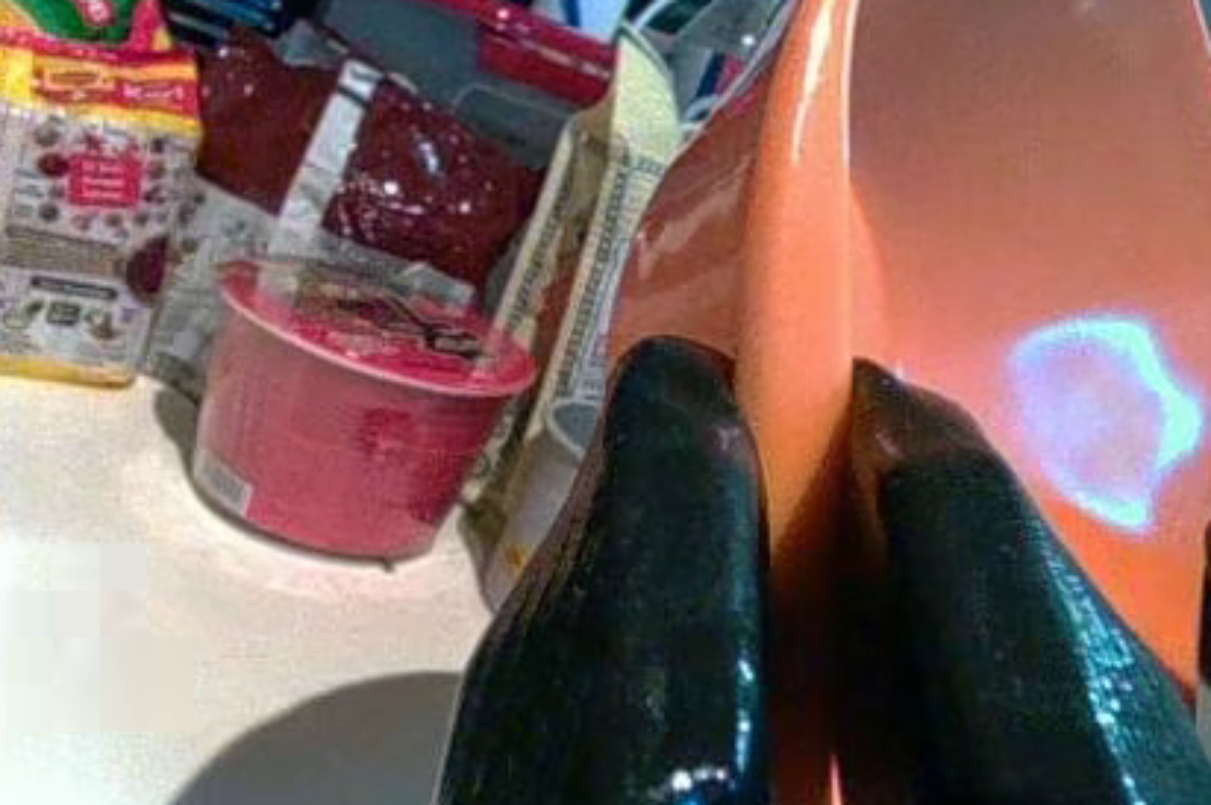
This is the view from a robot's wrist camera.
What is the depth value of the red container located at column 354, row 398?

42.9 cm.

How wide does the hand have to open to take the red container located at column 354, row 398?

10.4 cm.

